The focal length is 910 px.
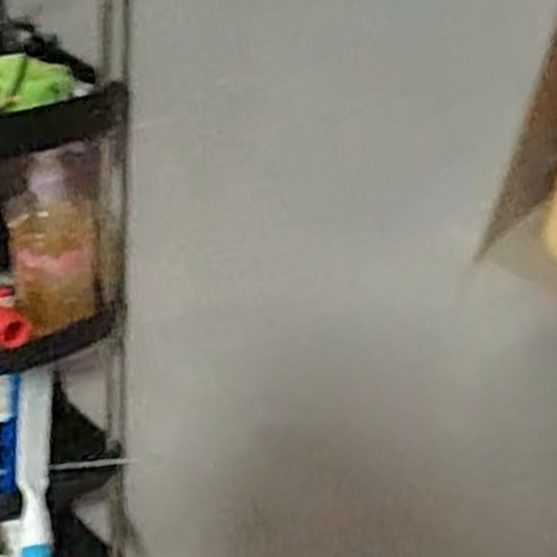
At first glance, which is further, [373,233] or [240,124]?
[373,233]

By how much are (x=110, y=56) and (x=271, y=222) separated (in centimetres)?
27.2

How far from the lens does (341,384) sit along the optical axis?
1.11 m

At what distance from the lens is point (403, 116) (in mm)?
873

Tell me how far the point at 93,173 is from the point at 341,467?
53.7 centimetres

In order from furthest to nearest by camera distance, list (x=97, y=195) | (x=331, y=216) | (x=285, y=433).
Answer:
1. (x=285, y=433)
2. (x=331, y=216)
3. (x=97, y=195)

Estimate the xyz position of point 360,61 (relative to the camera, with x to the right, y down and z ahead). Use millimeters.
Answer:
(74, -196, 820)

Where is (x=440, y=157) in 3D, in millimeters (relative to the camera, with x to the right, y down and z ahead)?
(160, -120, 902)

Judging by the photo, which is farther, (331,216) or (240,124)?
(331,216)

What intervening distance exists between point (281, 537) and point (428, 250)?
1.522ft

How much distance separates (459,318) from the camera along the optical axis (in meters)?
1.03

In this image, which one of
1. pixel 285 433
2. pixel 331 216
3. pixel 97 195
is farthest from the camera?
pixel 285 433

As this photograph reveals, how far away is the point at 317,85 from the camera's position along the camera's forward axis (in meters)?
0.84

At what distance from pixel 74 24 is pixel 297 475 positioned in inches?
24.76

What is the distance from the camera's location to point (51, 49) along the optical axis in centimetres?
84.7

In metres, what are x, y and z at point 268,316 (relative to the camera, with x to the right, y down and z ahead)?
(-0.012, 0.043, 1.066)

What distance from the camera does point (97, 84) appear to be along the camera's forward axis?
2.625 ft

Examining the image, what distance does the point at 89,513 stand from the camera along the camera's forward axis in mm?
1288

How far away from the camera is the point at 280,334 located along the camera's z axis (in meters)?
1.08

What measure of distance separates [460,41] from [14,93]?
0.39 meters

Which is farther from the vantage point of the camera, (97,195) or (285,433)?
(285,433)

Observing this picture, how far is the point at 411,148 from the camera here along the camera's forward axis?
899 millimetres

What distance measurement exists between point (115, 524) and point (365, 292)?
1.744 feet
